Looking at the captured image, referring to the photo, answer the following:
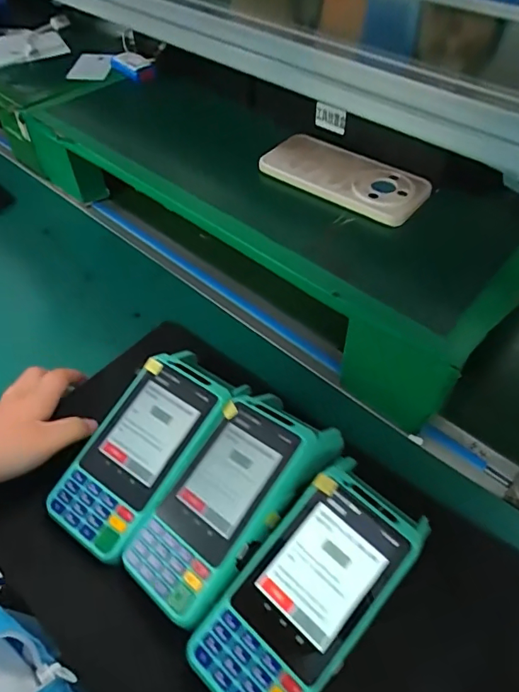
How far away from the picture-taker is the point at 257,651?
0.929 ft

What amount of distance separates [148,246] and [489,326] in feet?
1.338

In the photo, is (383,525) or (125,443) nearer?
(383,525)

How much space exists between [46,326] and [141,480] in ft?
0.980

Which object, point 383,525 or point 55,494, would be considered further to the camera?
point 55,494

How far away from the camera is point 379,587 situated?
11.37 inches

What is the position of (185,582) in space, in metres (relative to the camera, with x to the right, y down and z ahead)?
(-0.048, 0.153, 0.309)

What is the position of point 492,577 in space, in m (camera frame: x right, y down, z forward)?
(0.169, 0.168, 0.345)

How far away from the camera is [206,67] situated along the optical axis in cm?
49.0

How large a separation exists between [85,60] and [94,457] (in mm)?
619

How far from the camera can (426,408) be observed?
408 mm

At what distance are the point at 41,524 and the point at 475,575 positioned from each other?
32.8 centimetres

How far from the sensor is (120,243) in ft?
1.984

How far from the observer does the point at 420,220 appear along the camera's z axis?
1.477ft

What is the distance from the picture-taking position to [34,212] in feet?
2.190

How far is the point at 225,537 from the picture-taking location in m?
0.317

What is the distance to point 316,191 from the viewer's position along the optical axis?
18.73 inches

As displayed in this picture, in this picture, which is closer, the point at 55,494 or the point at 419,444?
the point at 55,494

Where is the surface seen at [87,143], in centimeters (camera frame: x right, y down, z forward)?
(-20.9, -24.6, 57.9)

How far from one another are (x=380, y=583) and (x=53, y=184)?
0.656 metres

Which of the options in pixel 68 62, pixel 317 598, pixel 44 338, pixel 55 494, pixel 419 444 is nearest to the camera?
pixel 317 598

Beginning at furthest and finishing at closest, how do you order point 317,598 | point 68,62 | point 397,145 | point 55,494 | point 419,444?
point 68,62
point 397,145
point 419,444
point 55,494
point 317,598

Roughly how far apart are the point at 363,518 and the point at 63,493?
22.1 centimetres
